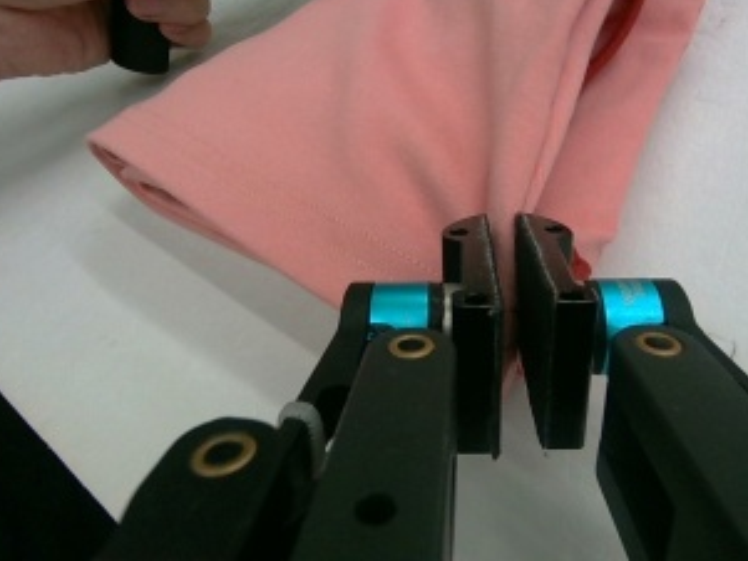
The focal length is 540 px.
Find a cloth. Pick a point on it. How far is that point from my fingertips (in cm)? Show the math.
Where the fingertips would meet: pixel (491, 294), depth ≈ 11.2 cm
Cloth: pixel (443, 98), depth ≈ 16.7 cm
Forward = object depth − fingertip depth = 16.7 − 11.2 = 5.5 cm
Right of the fingertips ≈ -1.1 cm
Down from the fingertips ≈ -5.7 cm
Total distance = √(forward² + right² + down²) = √(5.5² + (-1.1)² + (-5.7)²) = 8.0 cm
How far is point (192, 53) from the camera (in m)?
0.273
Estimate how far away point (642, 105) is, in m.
0.163
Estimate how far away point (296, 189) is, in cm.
16.1
